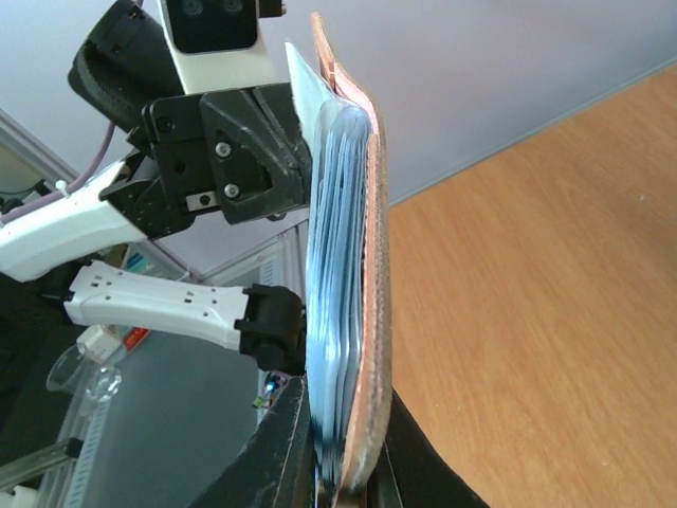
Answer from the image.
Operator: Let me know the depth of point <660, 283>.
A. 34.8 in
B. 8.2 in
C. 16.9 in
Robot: C
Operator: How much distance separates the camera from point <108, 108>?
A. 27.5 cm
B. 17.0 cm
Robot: A
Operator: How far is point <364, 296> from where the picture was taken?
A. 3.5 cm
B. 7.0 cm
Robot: B
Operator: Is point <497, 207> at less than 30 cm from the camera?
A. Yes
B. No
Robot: B
